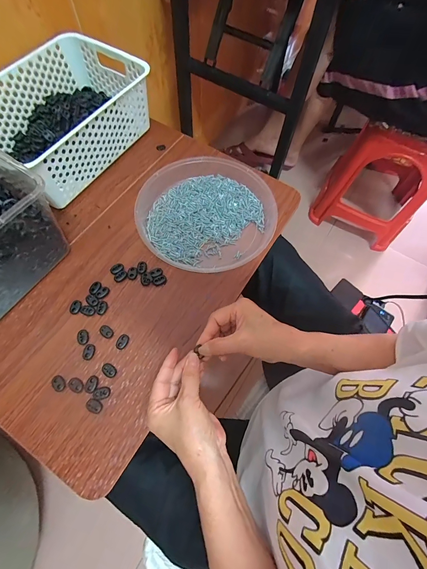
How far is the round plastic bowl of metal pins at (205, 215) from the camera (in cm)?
48.0
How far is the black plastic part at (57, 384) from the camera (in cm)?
37.1
